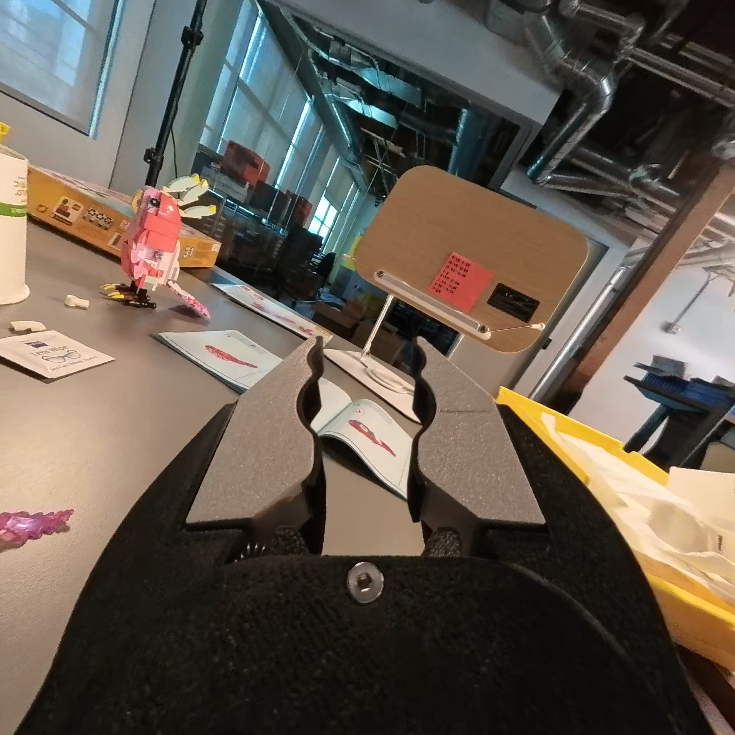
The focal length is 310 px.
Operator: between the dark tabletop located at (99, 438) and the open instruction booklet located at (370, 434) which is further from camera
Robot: The open instruction booklet
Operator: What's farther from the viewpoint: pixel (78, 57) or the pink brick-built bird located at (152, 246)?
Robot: Pixel (78, 57)
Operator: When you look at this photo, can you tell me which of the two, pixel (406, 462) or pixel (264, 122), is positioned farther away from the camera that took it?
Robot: Pixel (264, 122)
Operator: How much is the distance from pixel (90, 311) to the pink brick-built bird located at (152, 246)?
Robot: 9.0 centimetres
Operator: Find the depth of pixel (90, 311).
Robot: 30.5 centimetres
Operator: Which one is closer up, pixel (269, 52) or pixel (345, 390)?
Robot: Pixel (345, 390)
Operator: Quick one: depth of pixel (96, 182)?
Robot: 278.7 centimetres
